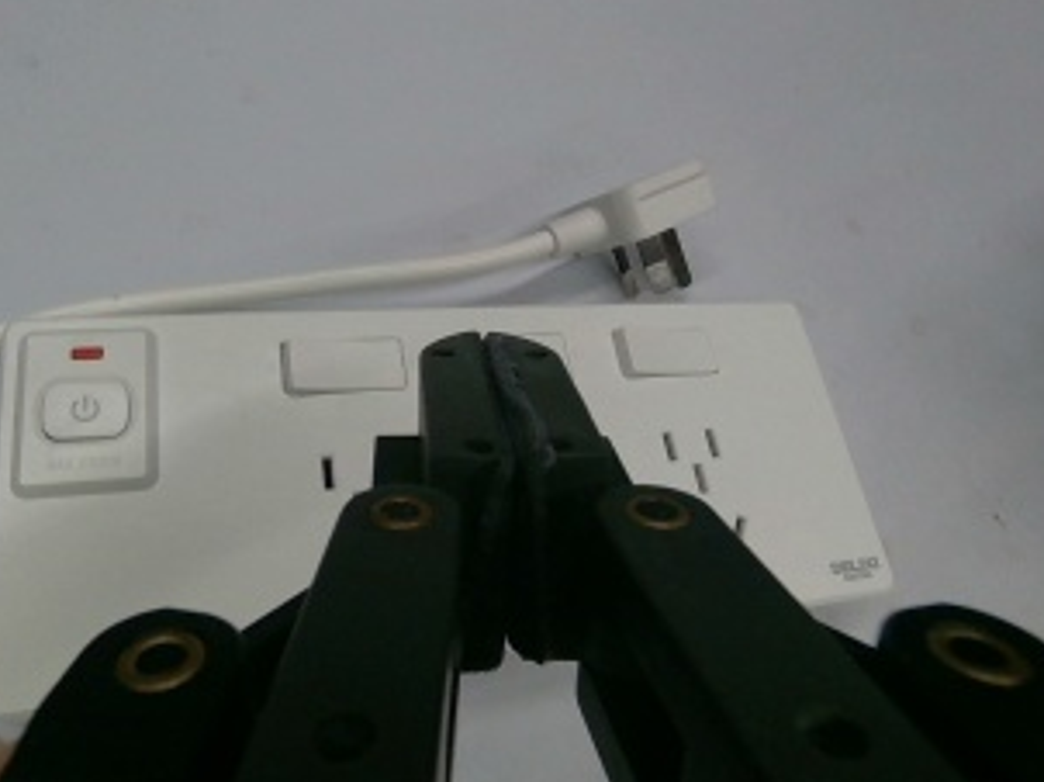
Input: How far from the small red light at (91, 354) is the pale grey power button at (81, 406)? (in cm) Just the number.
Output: 1.3
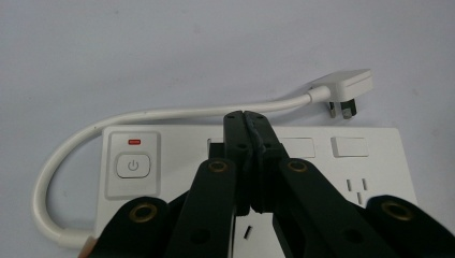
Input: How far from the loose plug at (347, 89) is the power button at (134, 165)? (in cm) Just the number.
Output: 15.3
